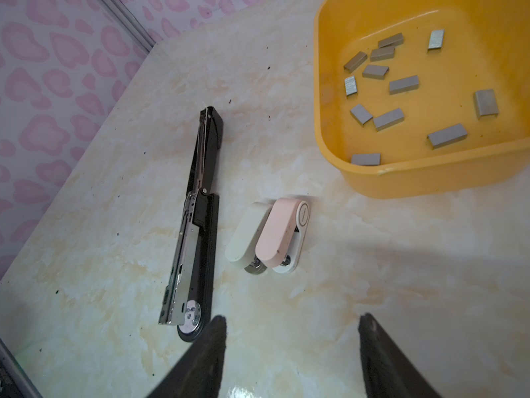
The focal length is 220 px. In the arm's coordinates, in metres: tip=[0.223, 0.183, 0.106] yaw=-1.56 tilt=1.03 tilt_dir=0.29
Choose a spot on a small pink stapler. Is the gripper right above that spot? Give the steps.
Small pink stapler: at (273, 234)
Going straight down, the gripper lands at: (340, 327)
Gap right in the picture ≈ -0.041 m
Gap up in the picture ≈ 0.065 m
Picture right, in the arm's axes = (cos(yaw), sin(yaw)) = (cos(-1.56), sin(-1.56)) = (0.011, -1.000)
Picture up, in the arm's axes = (-sin(yaw), cos(yaw)) = (1.000, 0.011)
Move = gap right · picture right + gap up · picture up = -0.041 · (0.011, -1.000) + 0.065 · (1.000, 0.011) = (0.065, 0.042) m
Target = tip + move = (0.223, 0.183) + (0.065, 0.042) = (0.288, 0.225) m
Distance to move = √(0.065² + 0.042²) = 0.077 m
Lined up (within 0.02 m)? 0.077 ≥ 0.02, so no
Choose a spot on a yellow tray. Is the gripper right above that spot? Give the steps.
Yellow tray: at (421, 176)
Going straight down, the gripper lands at: (340, 327)
Gap right in the picture ≈ 0.074 m
Gap up in the picture ≈ 0.081 m
Picture right, in the arm's axes = (cos(yaw), sin(yaw)) = (cos(-1.56), sin(-1.56)) = (0.011, -1.000)
Picture up, in the arm's axes = (-sin(yaw), cos(yaw)) = (1.000, 0.011)
Move = gap right · picture right + gap up · picture up = 0.074 · (0.011, -1.000) + 0.081 · (1.000, 0.011) = (0.082, -0.073) m
Target = tip + move = (0.223, 0.183) + (0.082, -0.073) = (0.305, 0.110) m
Distance to move = √(0.082² + (-0.073)²) = 0.110 m
Lined up (within 0.02 m)? 0.110 ≥ 0.02, so no
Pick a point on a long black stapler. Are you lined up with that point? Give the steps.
Long black stapler: at (198, 221)
Going straight down, the gripper lands at: (340, 327)
Gap right in the picture ≈ -0.146 m
Gap up in the picture ≈ 0.101 m
Picture right, in the arm's axes = (cos(yaw), sin(yaw)) = (cos(-1.56), sin(-1.56)) = (0.011, -1.000)
Picture up, in the arm's axes = (-sin(yaw), cos(yaw)) = (1.000, 0.011)
Move = gap right · picture right + gap up · picture up = -0.146 · (0.011, -1.000) + 0.101 · (1.000, 0.011) = (0.099, 0.147) m
Target = tip + move = (0.223, 0.183) + (0.099, 0.147) = (0.322, 0.330) m
Distance to move = √(0.099² + 0.147²) = 0.177 m
Lined up (within 0.02 m)? 0.177 ≥ 0.02, so no
